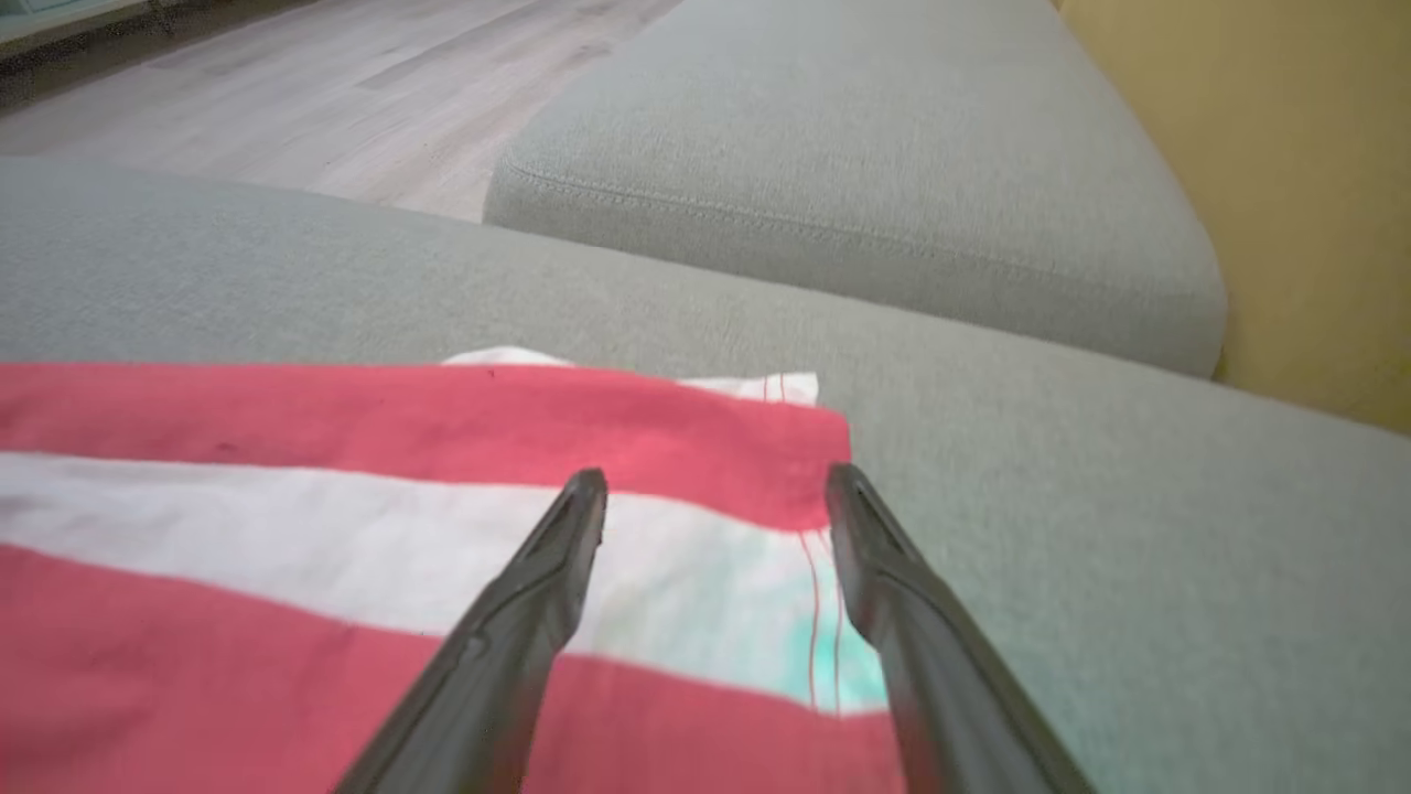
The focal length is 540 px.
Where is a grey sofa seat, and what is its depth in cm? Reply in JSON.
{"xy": [884, 150], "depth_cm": 37.9}
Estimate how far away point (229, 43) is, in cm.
162.8
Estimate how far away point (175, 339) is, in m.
0.188
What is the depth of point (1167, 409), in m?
0.205
